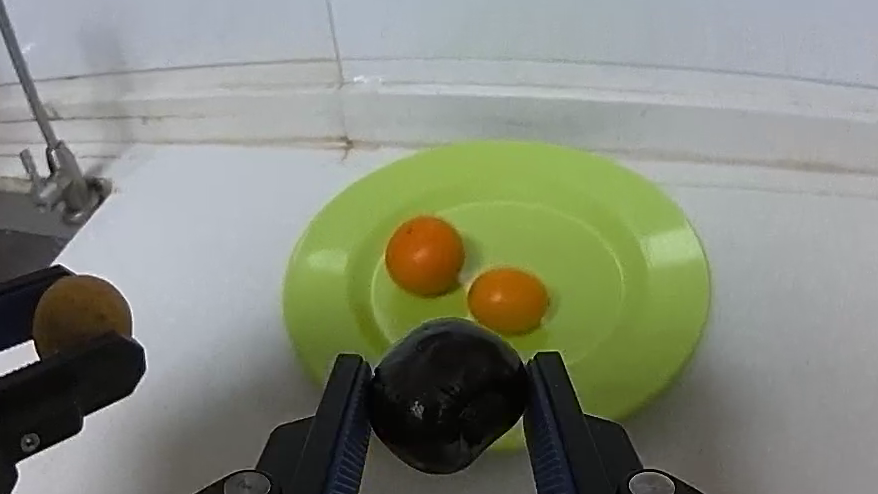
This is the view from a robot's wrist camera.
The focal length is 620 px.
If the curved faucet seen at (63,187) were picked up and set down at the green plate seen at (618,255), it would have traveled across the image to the right.
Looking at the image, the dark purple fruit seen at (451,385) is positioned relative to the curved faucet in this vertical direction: down.
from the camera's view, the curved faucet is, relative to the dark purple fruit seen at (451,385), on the left.
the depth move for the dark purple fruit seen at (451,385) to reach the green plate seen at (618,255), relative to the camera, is farther
